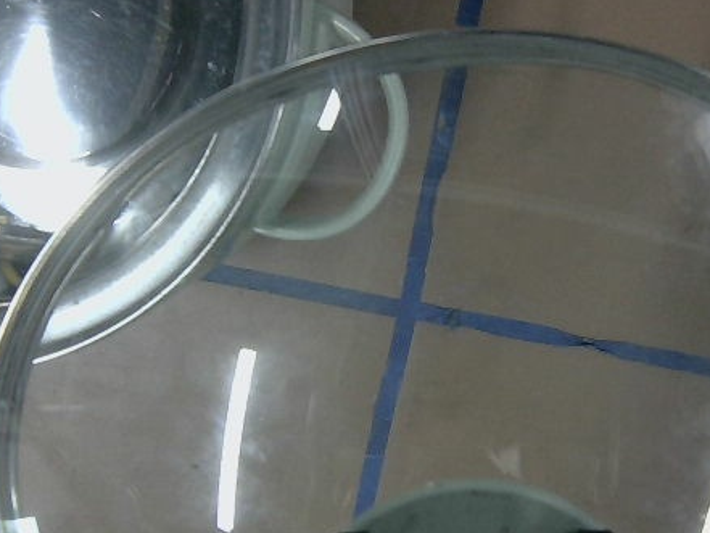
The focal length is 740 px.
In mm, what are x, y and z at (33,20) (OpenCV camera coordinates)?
(-129, -99, 316)

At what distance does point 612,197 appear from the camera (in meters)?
0.347

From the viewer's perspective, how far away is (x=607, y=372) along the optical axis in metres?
0.368

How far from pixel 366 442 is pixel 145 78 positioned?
0.199 metres

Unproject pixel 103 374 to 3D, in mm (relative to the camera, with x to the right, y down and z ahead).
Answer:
(-120, 52, 367)

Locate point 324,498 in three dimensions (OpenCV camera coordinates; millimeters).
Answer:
(-16, 119, 381)

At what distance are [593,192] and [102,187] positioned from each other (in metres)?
0.238

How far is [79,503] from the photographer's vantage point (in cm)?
37.2

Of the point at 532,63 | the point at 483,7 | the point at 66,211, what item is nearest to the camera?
the point at 532,63

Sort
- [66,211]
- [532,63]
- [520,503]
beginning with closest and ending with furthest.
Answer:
[520,503]
[532,63]
[66,211]

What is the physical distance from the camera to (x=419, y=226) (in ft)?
1.170

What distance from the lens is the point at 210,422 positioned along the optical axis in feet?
1.233

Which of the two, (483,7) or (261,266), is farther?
(261,266)

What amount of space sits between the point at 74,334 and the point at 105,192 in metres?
0.140

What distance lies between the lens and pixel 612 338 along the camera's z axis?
0.368 meters

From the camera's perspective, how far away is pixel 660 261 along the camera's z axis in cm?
35.4

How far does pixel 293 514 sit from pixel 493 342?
136 millimetres

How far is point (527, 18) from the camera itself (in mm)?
323

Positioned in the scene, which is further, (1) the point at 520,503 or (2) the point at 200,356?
(2) the point at 200,356

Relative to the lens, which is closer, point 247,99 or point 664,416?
point 247,99

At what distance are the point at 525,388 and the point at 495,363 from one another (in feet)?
0.068

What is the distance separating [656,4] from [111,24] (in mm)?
227

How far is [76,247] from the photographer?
0.623 ft
